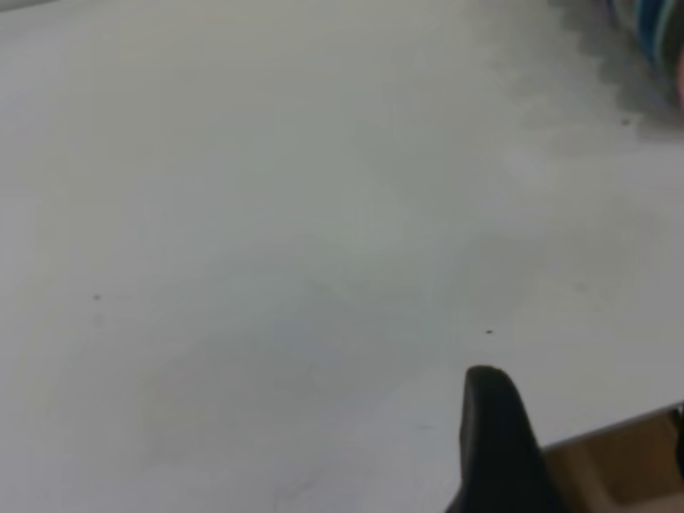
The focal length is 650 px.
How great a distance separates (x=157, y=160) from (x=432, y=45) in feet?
0.758

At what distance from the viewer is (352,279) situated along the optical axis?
42.1cm

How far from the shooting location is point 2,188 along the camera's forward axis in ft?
1.589

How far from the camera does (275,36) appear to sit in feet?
1.770

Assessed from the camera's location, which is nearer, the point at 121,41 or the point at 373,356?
the point at 373,356

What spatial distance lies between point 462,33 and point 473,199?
0.165m

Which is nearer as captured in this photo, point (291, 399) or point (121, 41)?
point (291, 399)

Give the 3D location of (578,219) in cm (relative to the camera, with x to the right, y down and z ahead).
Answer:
(15.2, -2.9, 43.5)

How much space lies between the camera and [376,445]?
1.238 ft

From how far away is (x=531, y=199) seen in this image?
0.442 m

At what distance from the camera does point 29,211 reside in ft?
1.552

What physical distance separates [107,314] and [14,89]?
23.5 cm

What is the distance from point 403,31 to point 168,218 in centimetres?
24.1

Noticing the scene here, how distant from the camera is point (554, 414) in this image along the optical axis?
0.376 metres

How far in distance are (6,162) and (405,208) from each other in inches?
11.92

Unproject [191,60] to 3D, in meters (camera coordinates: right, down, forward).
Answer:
(-0.128, -0.166, 0.535)

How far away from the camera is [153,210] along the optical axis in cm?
46.7

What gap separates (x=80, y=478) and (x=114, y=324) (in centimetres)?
9.6

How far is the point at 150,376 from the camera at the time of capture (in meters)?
0.408

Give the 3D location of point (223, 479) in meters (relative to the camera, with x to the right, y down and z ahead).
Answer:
(-0.071, 0.123, 0.376)
